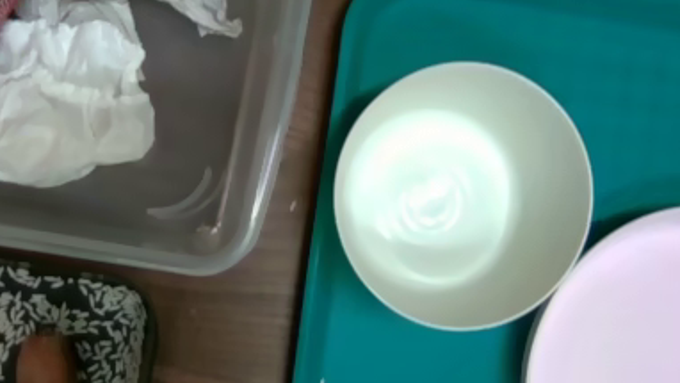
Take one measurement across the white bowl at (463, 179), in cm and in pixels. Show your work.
Real span ≈ 12.3 cm
Opposite edges: (463, 63), (463, 328)
Apparent span = 328 - 63 = 265 px
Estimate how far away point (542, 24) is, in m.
0.30
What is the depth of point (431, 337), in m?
0.31
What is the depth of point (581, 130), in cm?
30.9
